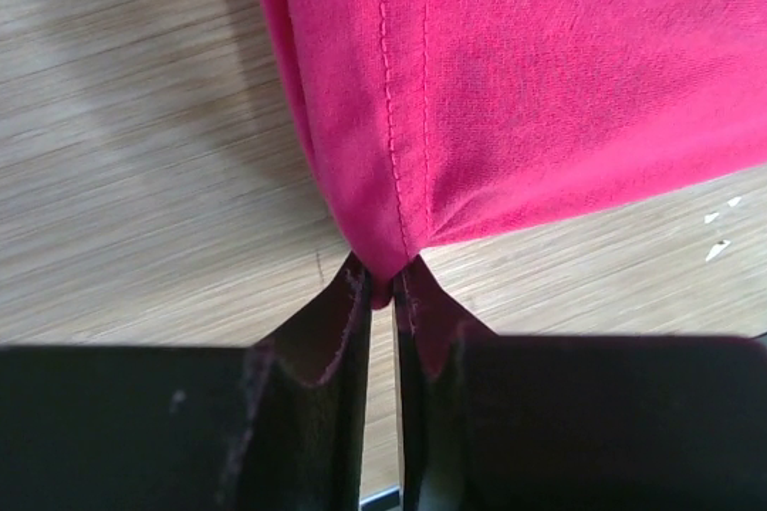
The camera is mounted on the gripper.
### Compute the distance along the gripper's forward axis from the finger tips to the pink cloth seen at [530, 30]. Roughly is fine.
0.01 m

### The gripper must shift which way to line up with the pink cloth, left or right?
right

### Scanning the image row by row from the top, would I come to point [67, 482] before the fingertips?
no

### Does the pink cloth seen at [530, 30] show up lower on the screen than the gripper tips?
no

